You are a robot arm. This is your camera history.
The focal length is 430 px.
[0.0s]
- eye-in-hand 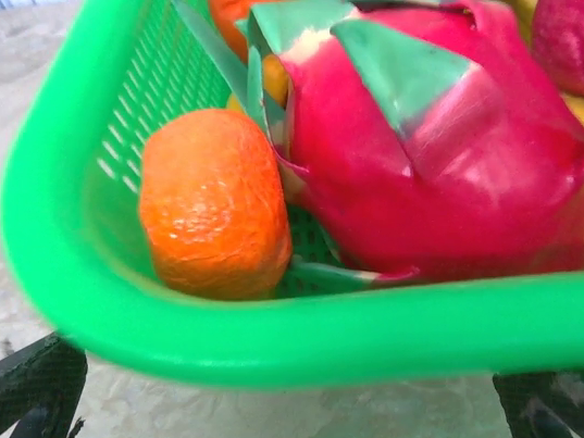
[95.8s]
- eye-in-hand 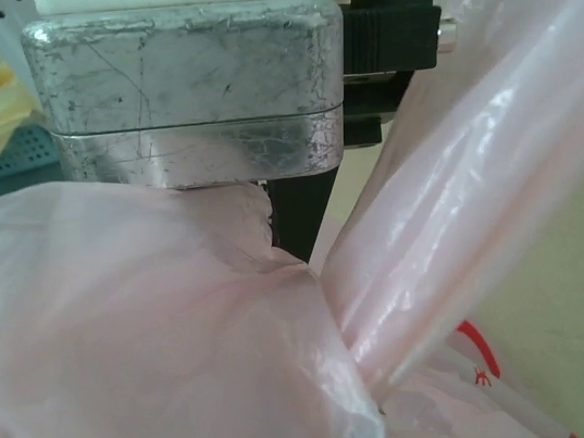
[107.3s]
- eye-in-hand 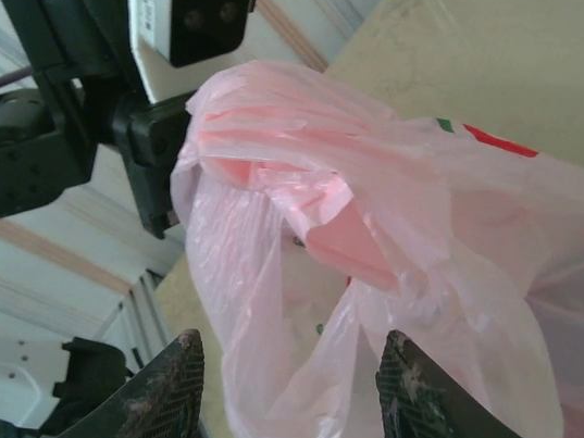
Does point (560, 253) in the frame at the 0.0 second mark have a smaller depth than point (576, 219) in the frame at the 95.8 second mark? yes
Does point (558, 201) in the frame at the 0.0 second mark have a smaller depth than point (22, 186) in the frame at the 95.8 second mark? yes
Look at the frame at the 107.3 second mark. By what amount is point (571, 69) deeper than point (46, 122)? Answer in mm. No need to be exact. around 128 millimeters
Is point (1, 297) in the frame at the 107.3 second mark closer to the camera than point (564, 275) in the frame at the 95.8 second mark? no
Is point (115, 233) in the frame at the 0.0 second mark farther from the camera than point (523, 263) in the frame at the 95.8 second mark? no
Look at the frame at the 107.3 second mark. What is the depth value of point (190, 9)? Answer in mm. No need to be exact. around 161 millimeters
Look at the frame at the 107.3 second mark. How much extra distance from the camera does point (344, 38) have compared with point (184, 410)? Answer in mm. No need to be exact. around 685 millimeters
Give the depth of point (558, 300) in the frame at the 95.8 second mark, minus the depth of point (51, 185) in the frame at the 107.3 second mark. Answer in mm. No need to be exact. 113 millimeters
